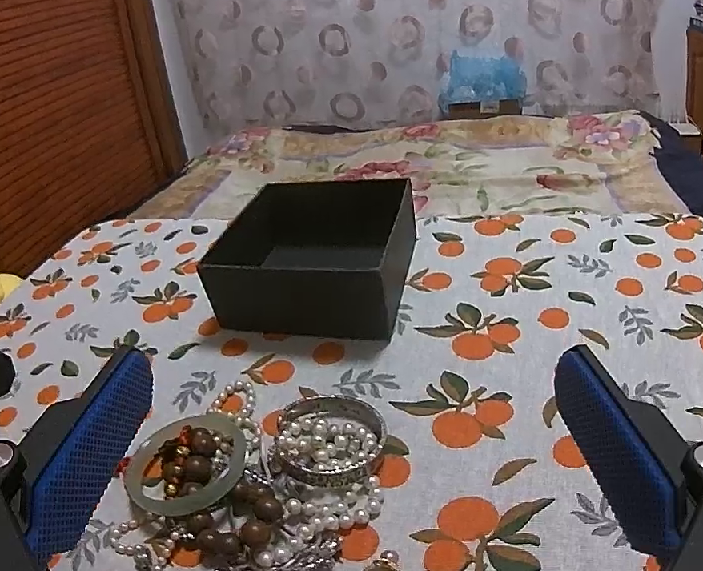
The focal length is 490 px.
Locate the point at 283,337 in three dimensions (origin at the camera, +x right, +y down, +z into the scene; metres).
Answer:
(-0.046, 0.036, 0.338)

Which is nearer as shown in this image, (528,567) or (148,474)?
(528,567)

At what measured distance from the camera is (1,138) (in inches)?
32.77

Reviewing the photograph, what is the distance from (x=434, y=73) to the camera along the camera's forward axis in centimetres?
202.8

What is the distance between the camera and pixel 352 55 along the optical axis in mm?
2041

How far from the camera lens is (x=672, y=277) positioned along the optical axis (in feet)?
1.015

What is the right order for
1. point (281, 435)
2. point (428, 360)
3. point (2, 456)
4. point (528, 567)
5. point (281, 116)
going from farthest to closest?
point (281, 116), point (428, 360), point (281, 435), point (528, 567), point (2, 456)

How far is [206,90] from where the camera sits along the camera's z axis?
7.418ft

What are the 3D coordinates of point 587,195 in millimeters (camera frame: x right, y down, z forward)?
(529, -189, 1003)

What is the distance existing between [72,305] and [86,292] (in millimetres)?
21

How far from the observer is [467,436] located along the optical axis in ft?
0.816

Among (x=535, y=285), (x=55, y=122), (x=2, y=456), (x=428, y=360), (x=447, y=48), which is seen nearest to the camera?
(x=2, y=456)

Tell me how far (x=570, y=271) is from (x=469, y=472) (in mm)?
183

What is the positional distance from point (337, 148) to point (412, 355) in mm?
1252

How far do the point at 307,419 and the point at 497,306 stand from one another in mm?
149

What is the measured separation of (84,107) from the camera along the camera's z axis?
1083 millimetres

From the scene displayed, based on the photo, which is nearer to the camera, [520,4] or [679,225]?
[679,225]

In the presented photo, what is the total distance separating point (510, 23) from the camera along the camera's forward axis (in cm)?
182.7

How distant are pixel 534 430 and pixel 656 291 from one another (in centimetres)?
15.1

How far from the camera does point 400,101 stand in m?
2.130

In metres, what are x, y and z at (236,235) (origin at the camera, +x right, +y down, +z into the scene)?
(-0.088, -0.037, 0.370)

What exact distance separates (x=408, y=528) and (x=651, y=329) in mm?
196

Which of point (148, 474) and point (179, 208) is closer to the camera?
point (148, 474)
